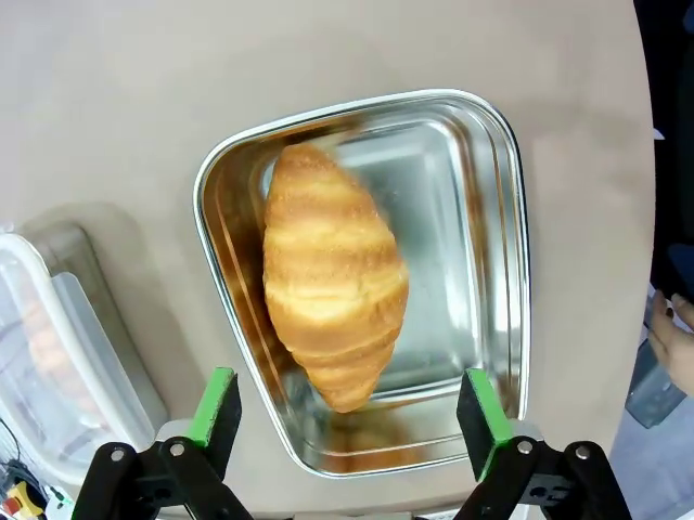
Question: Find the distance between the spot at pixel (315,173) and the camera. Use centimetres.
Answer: 16.5 cm from the camera.

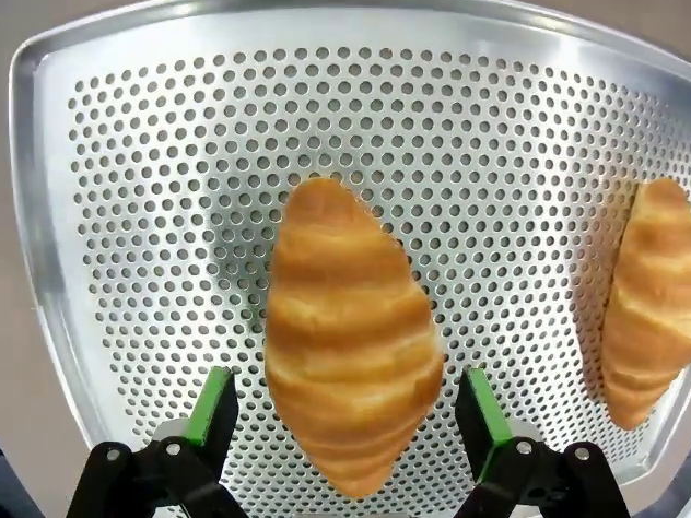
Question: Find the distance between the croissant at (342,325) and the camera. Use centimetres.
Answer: 12.5 cm from the camera.

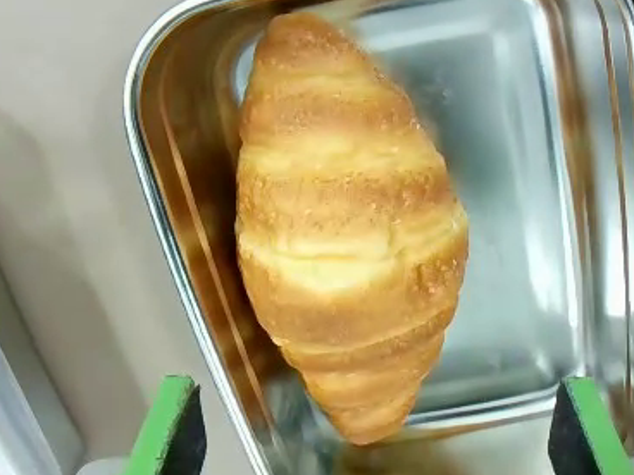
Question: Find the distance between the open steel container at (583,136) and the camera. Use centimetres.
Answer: 17.9 cm from the camera.

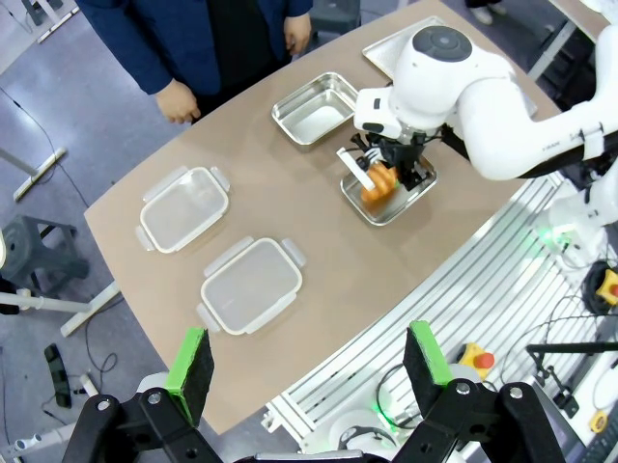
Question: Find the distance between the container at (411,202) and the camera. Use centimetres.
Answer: 65.7 cm from the camera.

